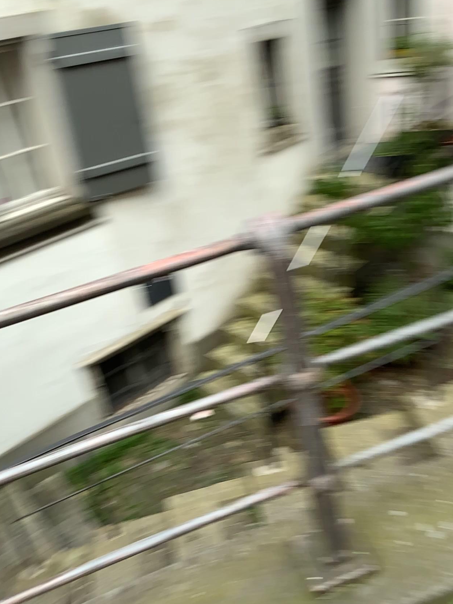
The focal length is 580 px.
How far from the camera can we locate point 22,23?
390 centimetres

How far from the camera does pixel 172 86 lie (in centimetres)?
483

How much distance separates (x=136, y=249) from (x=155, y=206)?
1.34ft

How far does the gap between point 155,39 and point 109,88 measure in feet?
2.05

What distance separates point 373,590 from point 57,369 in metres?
3.81

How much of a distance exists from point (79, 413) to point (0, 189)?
6.39 ft

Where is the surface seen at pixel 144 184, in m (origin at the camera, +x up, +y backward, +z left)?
(0.97, -4.80, 0.67)

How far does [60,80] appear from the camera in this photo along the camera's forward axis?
4.16 meters

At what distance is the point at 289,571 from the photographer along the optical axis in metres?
1.50

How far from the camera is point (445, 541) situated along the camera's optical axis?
4.87 feet

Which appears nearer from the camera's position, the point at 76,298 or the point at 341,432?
the point at 76,298

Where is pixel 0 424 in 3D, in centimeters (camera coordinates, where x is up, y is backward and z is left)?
(-94, -448, 174)

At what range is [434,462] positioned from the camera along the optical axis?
68.0 inches

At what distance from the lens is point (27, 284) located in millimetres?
4260

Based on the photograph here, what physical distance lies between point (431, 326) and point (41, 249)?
12.0 ft

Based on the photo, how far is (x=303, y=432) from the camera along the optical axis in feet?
4.14

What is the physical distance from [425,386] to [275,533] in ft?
7.95

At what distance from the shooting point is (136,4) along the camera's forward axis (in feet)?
14.6

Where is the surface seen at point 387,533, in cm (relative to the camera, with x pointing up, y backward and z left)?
(-62, -153, -43)
